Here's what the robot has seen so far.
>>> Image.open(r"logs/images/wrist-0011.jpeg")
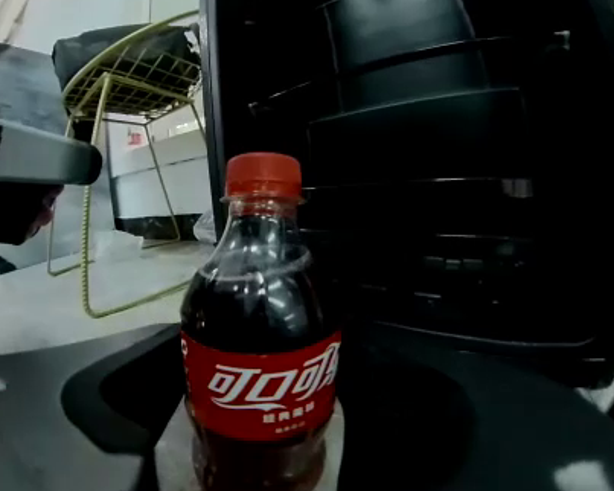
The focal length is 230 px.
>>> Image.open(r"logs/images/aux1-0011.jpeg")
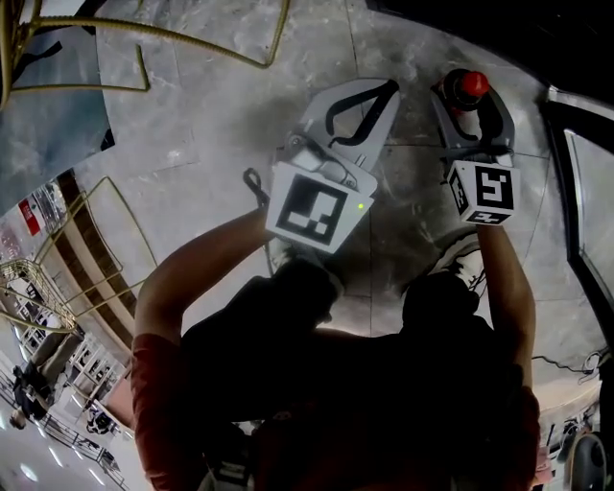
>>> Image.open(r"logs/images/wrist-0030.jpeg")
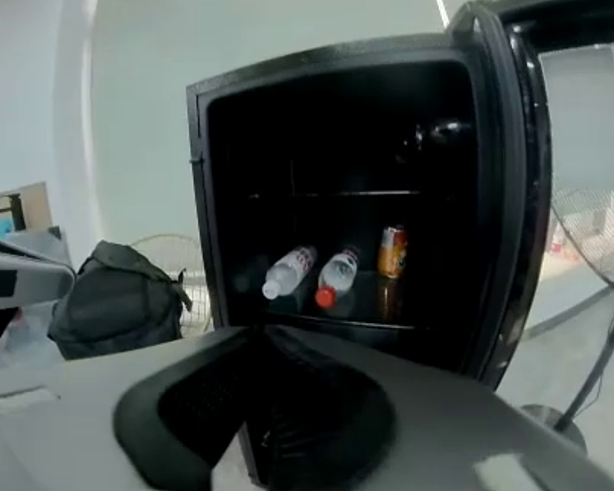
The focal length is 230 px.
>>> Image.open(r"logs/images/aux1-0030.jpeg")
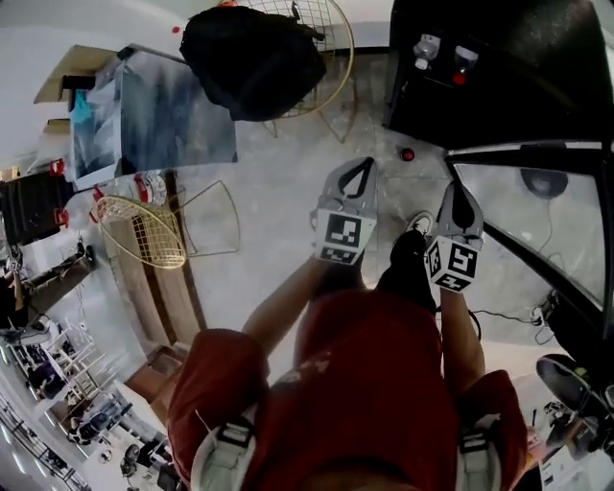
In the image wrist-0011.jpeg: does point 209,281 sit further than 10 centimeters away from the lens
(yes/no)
no
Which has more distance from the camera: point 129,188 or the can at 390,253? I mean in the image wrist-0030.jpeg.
Comparing point 129,188 and the can at 390,253, the more distant object is point 129,188.
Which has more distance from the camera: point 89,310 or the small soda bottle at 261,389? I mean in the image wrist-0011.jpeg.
Depth comparison of the small soda bottle at 261,389 and point 89,310: the farther is point 89,310.
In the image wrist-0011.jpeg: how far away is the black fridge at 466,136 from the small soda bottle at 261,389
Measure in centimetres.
The segment joining the small soda bottle at 261,389 and the black fridge at 466,136 has a length of 32.7 centimeters.
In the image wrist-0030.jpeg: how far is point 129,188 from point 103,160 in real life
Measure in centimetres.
The actual distance between point 103,160 and point 129,188 is close to 21.3 centimeters.
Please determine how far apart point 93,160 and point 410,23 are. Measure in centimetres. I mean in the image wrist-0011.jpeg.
The direct distance between point 93,160 and point 410,23 works out to 54.3 centimeters.
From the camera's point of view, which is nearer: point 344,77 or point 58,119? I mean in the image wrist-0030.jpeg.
Between point 58,119 and point 344,77, the nearer to the camera turns out to be point 344,77.
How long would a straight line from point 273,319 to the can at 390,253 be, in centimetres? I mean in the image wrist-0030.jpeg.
A string stretched from point 273,319 to the can at 390,253 would measure 28.7 centimeters.
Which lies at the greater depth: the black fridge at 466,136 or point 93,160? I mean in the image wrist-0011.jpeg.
Depth comparison of the black fridge at 466,136 and point 93,160: the farther is the black fridge at 466,136.
